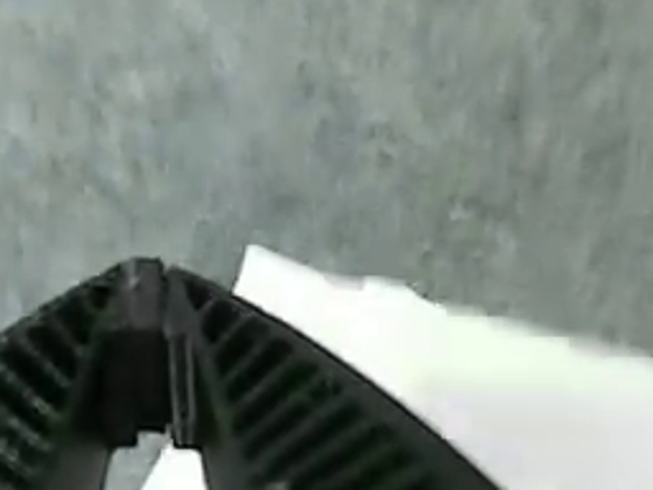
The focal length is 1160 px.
More than 24 cm between the camera and the spot at x=297, y=261? (Y/N)
N
please estimate depth for the spot at x=452, y=44
I need it in centimeters. Leave out the unit.
18.1
What's the depth to the spot at x=600, y=90 in centimeters? Leave out the unit.
18.5
At what distance from the camera does the spot at x=593, y=437 appear in centimeters? Leave out the unit.
18.2
So is the spot at x=241, y=3 further from the camera than 7.2 cm, would you say? (Y/N)
Y
From the spot at x=297, y=261, how far is the spot at x=593, y=437 in centimeters? Leave out the unit.
5.1
If you measured straight from the spot at x=600, y=90 to the spot at x=24, y=52 with a ruler, what would you get in centimeters? Leave out the unit.
9.0
Range to the spot at x=266, y=52 in centimeters? Leave out the unit.
17.7
